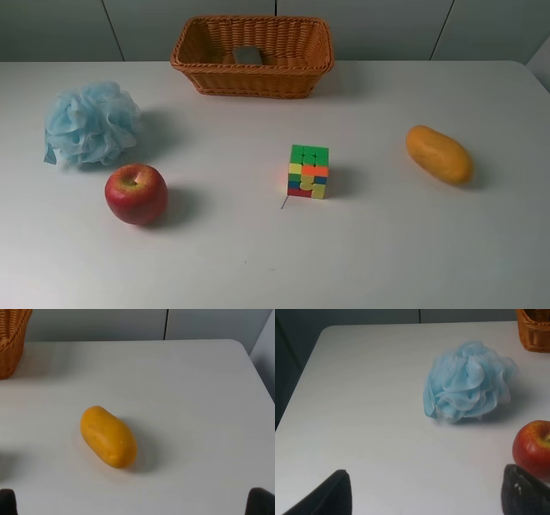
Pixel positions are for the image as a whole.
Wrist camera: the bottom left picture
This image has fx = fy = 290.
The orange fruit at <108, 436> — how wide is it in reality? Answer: 61 mm
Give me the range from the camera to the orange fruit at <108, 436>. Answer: 411 mm
